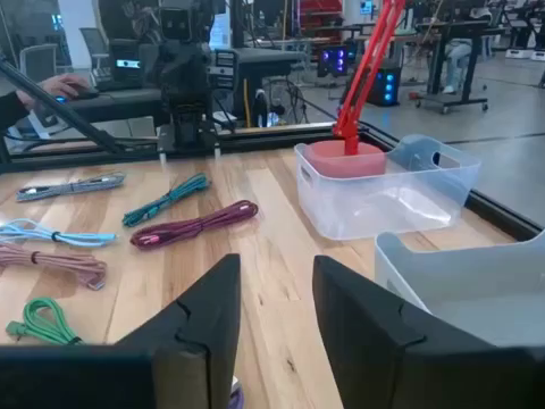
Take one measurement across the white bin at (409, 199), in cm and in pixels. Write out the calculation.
Actual size ≈ 20.7 cm
Edges: (299, 194), (474, 179)
Size in the image = √((474 - 299)² + (194 - 179)²) = 176 px
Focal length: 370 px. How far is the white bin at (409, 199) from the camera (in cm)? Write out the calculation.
Depth = focal length × actual size / size in the image = 370 × 20.7 / 176 = 43.5 cm
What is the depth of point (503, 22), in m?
5.377
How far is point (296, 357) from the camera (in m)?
0.286
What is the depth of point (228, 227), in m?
0.478
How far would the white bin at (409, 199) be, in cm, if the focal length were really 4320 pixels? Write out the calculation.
Depth = focal length × actual size / size in the image = 4320 × 20.7 / 176 = 508.1 cm
